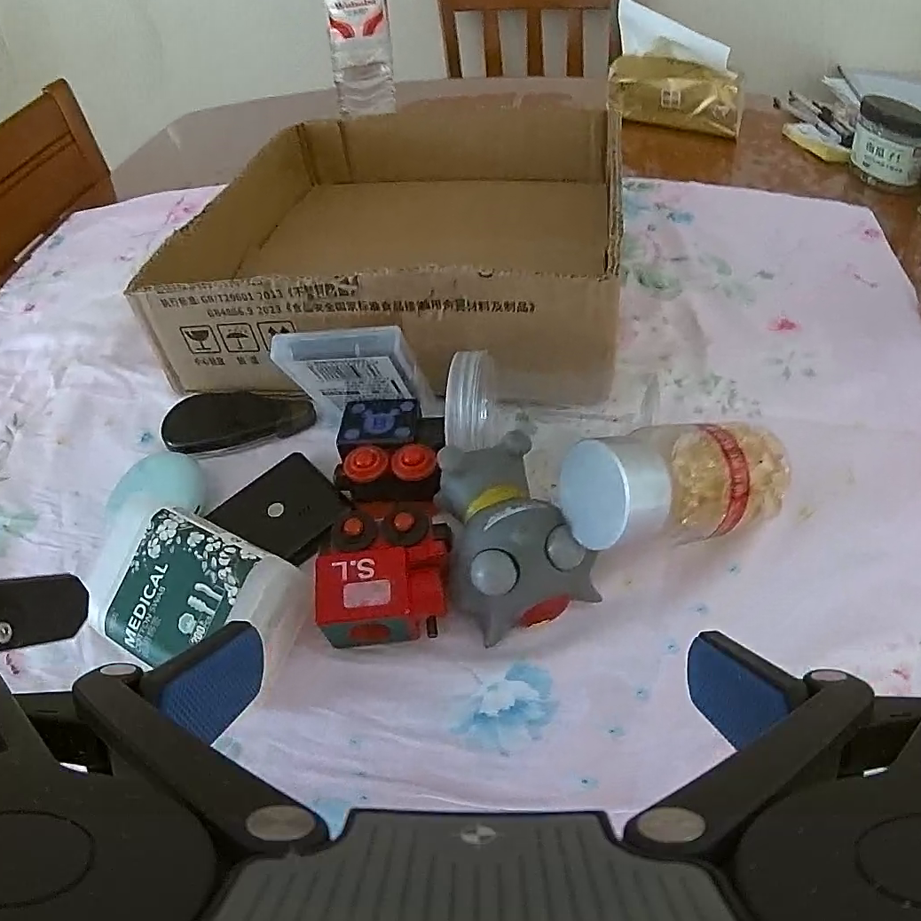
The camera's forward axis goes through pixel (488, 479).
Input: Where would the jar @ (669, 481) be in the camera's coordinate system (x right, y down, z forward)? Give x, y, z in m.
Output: (0.066, 0.000, 0.219)
